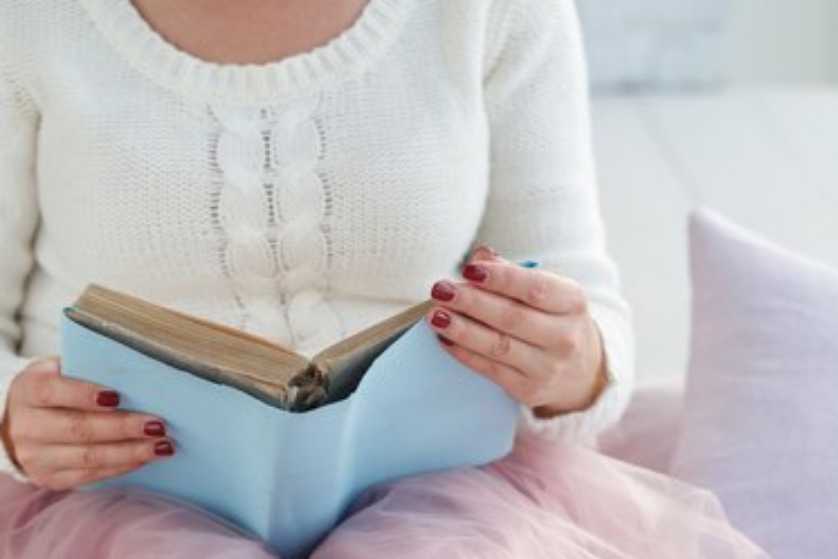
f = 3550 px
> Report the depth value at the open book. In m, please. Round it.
2.0m.
